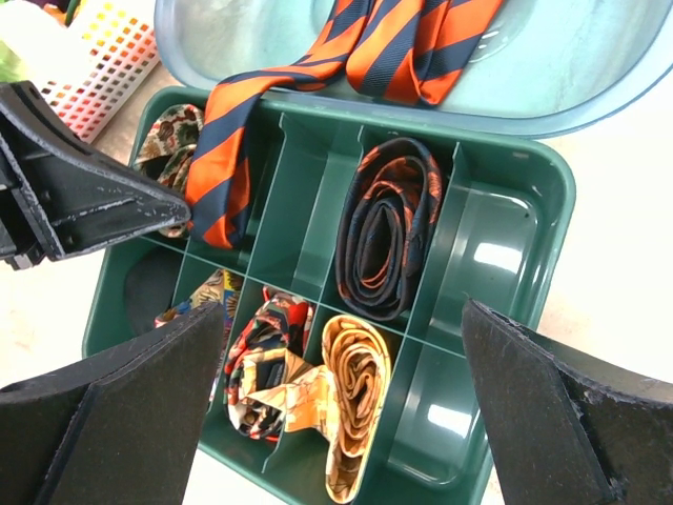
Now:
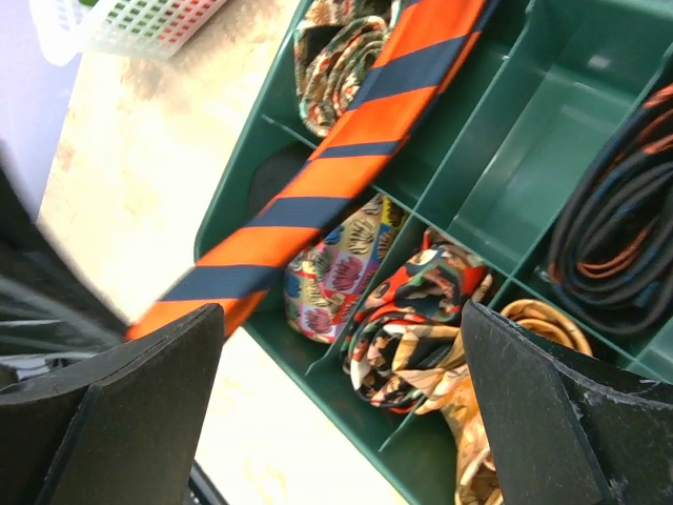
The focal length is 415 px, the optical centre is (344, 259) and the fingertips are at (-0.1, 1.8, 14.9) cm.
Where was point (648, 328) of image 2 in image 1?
[407, 310]
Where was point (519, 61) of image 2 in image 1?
[292, 152]
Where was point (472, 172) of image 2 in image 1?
[291, 236]
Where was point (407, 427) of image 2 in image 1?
[282, 446]
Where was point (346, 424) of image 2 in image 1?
[239, 464]
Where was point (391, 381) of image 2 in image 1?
[261, 412]
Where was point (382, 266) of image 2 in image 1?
[234, 323]
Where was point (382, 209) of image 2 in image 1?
[223, 280]
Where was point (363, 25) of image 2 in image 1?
[187, 151]
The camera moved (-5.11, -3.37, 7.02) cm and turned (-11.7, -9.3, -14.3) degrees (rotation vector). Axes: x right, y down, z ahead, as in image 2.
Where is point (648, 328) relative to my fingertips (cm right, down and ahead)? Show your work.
Same point in image 1: (407, 310)
Lens distortion: small
Without the rotation = (407, 310) rotated by (11.7, 9.3, 14.3) degrees = (472, 249)
Disparity in x = 472 - 648 = -176 px
Pixels from centre = 472 - 344 = 128 px
Depth = (focal length * move right - pixels from centre * move ahead) / disparity = (415 * (-5.11) - 128 * 7.02) / (-176) = (-2120.65 - 898.56) / (-176) = -3019.21 / (-176) = 17.2 cm
Right of the camera: about 12.8 cm
Down from the camera: about 2.9 cm
From the fingertips = (right, down, depth) - fingertips = (12.8, 2.9, 17.2) - (-0.1, 1.8, 14.9) = (12.9, 1.1, 2.3) cm
Between the fingers? no
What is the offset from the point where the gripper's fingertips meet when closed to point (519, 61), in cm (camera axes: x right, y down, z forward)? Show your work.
Same point in image 1: (292, 152)
Lens distortion: small
Without the rotation = (292, 152) rotated by (11.7, 9.3, 14.3) degrees = (399, 54)
Disparity in x = 399 - 519 = -120 px
Pixels from centre = 399 - 344 = 55 px
Depth = (focal length * move right - pixels from centre * move ahead) / disparity = (415 * (-5.11) - 55 * 7.02) / (-120) = (-2120.65 - 386.1) / (-120) = -2506.75 / (-120) = 20.9 cm
Right of the camera: about 8.9 cm
Down from the camera: about -10.1 cm
From the fingertips = (right, down, depth) - fingertips = (8.9, -10.1, 20.9) - (-0.1, 1.8, 14.9) = (9.0, -11.9, 6.0) cm
Between the fingers? no
